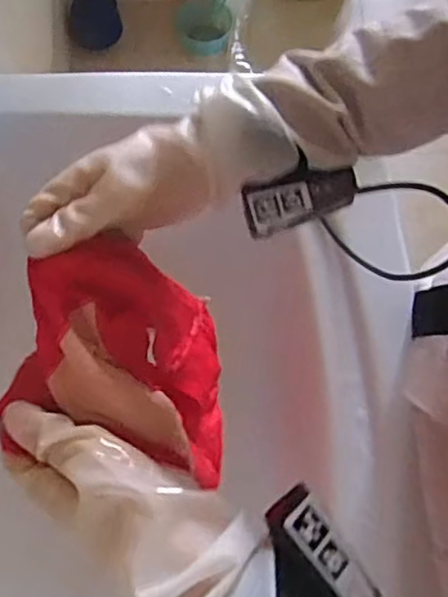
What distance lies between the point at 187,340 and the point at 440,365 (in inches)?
6.65

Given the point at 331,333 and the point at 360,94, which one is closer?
the point at 360,94

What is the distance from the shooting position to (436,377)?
0.444 meters

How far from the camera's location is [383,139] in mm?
371

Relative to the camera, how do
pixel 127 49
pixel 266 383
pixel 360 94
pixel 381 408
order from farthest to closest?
pixel 127 49 > pixel 266 383 > pixel 381 408 > pixel 360 94

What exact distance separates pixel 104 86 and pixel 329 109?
0.978 feet

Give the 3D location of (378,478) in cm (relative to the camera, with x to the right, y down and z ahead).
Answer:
(11.1, 12.3, 53.6)

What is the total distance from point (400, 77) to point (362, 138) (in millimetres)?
41

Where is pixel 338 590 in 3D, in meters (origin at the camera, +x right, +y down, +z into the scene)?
(0.052, 0.133, 0.359)

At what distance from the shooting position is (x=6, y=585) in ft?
2.104

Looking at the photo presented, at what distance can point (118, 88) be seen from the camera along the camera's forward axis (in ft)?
1.874

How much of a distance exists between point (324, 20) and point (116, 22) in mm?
592

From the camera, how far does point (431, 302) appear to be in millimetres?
473

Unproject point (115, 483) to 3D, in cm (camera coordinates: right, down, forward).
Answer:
(-5.7, 8.7, 34.1)

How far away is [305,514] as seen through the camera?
36.3 centimetres

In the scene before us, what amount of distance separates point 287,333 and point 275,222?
57.6 cm

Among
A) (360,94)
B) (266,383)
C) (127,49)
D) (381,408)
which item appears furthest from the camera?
(127,49)

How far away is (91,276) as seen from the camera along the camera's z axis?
1.239 ft

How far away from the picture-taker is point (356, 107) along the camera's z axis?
353 mm

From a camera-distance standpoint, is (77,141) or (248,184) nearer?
(248,184)

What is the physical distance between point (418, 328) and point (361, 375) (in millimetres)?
71

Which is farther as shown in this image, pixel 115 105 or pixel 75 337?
pixel 115 105

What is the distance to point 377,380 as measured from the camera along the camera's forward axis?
1.774ft
